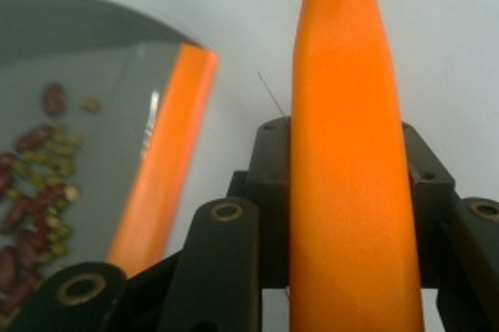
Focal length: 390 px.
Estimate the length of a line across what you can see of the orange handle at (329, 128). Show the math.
Real size ≈ 2.3 cm
Edge pixels: (291, 130), (399, 126)
Size in the image = sqrt((399 - 291)^2 + (130 - 126)^2) = 108 px
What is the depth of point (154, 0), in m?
0.20
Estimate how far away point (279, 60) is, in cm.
18.5
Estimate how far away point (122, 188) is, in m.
0.16
